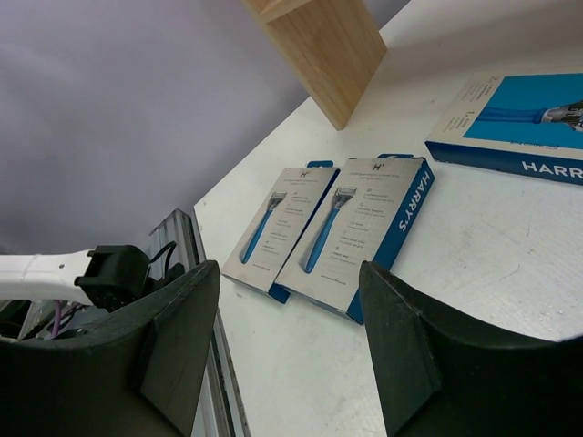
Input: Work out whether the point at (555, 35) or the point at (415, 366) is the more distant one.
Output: The point at (555, 35) lies farther out.
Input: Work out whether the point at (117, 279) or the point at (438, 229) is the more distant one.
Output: The point at (117, 279) lies farther out.
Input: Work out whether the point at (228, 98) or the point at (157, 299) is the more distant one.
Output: The point at (228, 98) lies farther out.
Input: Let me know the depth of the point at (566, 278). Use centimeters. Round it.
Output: About 27 cm from the camera.
